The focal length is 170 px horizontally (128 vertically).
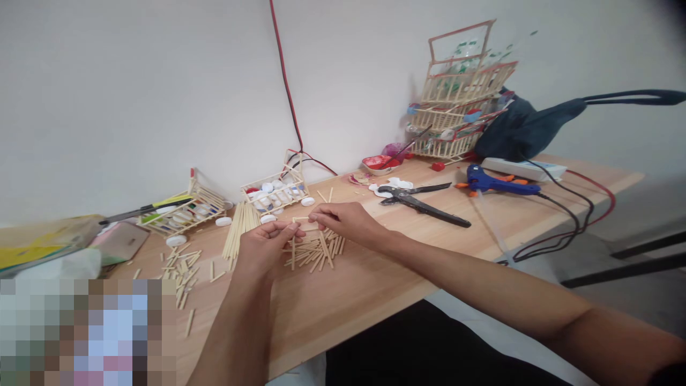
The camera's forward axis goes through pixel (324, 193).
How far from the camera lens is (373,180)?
471mm

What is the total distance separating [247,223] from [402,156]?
0.496 meters

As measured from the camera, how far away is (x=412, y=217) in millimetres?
349

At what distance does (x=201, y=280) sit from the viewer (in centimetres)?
29.2

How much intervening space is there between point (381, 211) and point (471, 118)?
305mm

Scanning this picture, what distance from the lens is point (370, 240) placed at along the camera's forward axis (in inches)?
9.19

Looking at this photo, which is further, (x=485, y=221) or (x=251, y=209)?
(x=251, y=209)

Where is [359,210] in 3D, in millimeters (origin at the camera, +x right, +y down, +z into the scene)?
(52, 35, 256)

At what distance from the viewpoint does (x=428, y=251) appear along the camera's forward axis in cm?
22.2

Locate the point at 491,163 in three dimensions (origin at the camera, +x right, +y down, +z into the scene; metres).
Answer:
(0.417, -0.097, 0.428)

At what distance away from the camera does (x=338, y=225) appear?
25.4 centimetres

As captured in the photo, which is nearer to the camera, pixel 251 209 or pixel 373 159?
pixel 251 209

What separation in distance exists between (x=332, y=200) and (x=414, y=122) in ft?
1.165

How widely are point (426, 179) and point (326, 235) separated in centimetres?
33.1

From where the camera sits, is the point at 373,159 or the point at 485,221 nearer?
the point at 485,221

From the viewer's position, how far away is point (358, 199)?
16.25 inches

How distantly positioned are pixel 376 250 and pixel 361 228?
0.147 ft

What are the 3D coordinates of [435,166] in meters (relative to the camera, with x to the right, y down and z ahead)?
(0.297, -0.096, 0.461)

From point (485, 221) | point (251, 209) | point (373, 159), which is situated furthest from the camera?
point (373, 159)

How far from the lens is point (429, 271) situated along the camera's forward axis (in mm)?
220

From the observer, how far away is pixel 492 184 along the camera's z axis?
1.145 ft

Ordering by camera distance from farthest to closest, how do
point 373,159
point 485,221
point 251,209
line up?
point 373,159 > point 251,209 > point 485,221

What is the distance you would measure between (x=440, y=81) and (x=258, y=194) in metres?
0.513
